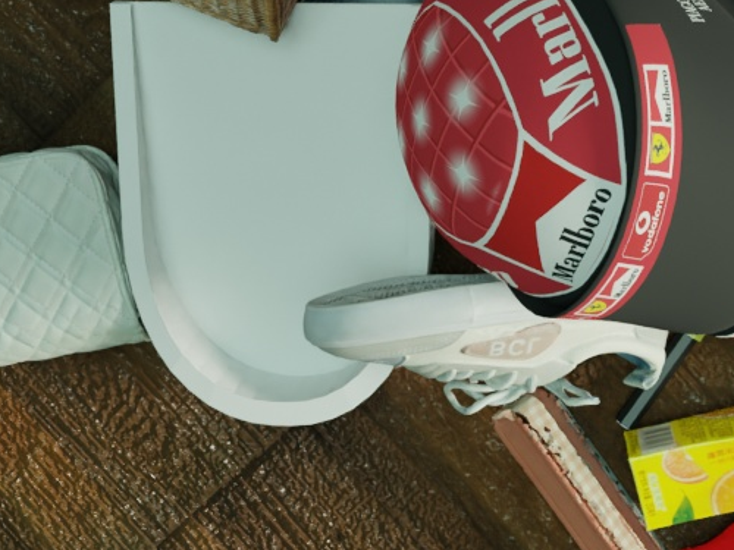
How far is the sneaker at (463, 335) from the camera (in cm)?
81.2
